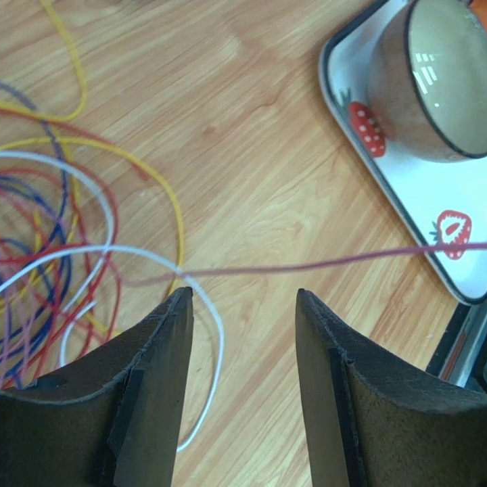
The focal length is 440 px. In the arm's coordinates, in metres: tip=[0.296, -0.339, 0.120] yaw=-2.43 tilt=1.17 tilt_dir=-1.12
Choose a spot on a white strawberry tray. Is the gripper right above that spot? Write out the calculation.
White strawberry tray: at (463, 201)
Going straight down, the gripper lands at: (140, 318)
Offset right in the image ≈ 0.312 m
Offset up in the image ≈ 0.124 m
Image right, in the arm's axes = (cos(yaw), sin(yaw)) = (cos(-2.43), sin(-2.43)) = (-0.757, -0.653)
Image up, in the arm's axes = (-sin(yaw), cos(yaw)) = (0.653, -0.757)
Move = offset right · image right + offset up · image up = 0.312 · (-0.757, -0.653) + 0.124 · (0.653, -0.757) = (-0.155, -0.298) m
Target = tip + move = (0.296, -0.339) + (-0.155, -0.298) = (0.141, -0.637) m
Length of the move = √((-0.155)² + (-0.298)²) = 0.336 m
Lined up (within 0.02 m)? 0.336 ≥ 0.02, so no
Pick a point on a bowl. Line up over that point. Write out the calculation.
Bowl: at (436, 76)
Going straight down, the gripper lands at: (140, 318)
Offset right in the image ≈ 0.228 m
Offset up in the image ≈ 0.209 m
Image right, in the arm's axes = (cos(yaw), sin(yaw)) = (cos(-2.43), sin(-2.43)) = (-0.757, -0.653)
Image up, in the arm's axes = (-sin(yaw), cos(yaw)) = (0.653, -0.757)
Move = offset right · image right + offset up · image up = 0.228 · (-0.757, -0.653) + 0.209 · (0.653, -0.757) = (-0.036, -0.307) m
Target = tip + move = (0.296, -0.339) + (-0.036, -0.307) = (0.260, -0.646) m
Length of the move = √((-0.036)² + (-0.307)²) = 0.309 m
Lined up already (within 0.02 m)? 0.309 ≥ 0.02, so no
